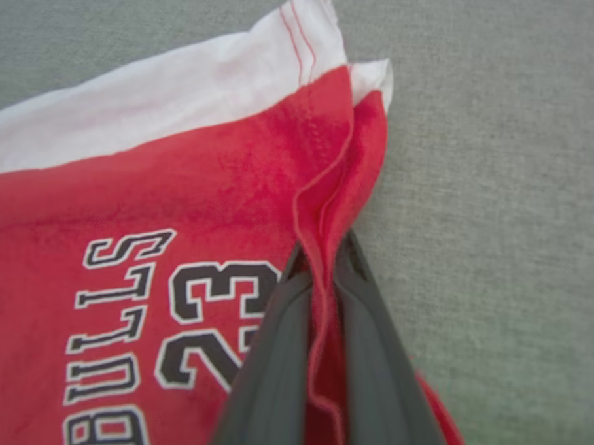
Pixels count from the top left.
The range from the camera to the spot at 505,263 is 0.089m.
In this image, the depth of the spot at 527,410 is roughly 0.076m.
The Euclidean distance from the spot at 505,263 to the spot at 459,224 measures 0.017m.
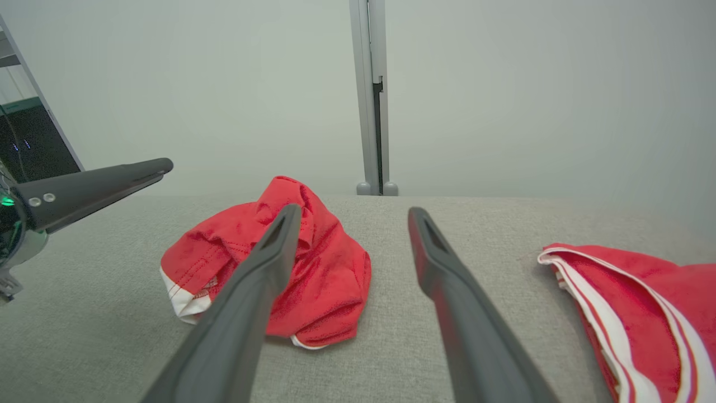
The range from the camera to the spot at 315,231 is 0.216m.
In this image, the depth of the spot at 617,136 is roughly 0.557m.
The Euclidean distance from the spot at 278,60 to the spot at 278,388 measures 0.628m.
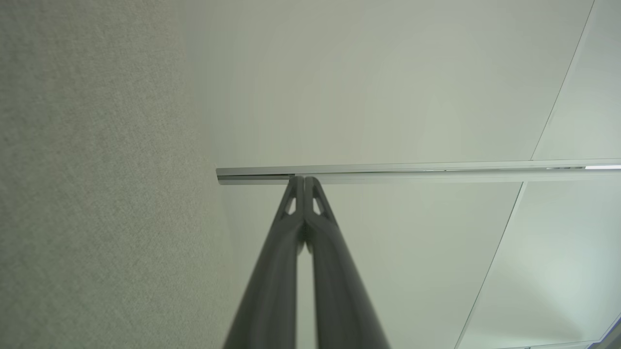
The range from the camera to the spot at 97,187 is 0.168m.
In this image, the depth of the spot at 539,283 is roughly 0.865m.
The Euclidean distance from the spot at 271,138 to the spot at 539,283 measures 1.136m.
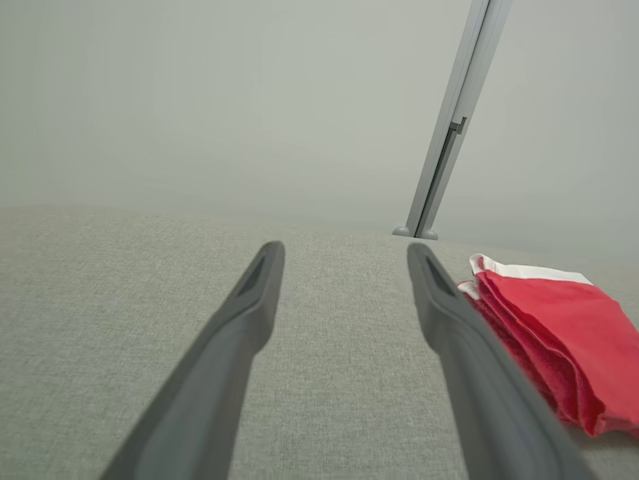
The range from the camera to the spot at 484,353 is 0.064m.
In this image, the depth of the spot at 500,145 is roughly 0.647m.
The Euclidean distance from the spot at 632,169 to the spot at 311,281 measures 0.835m.
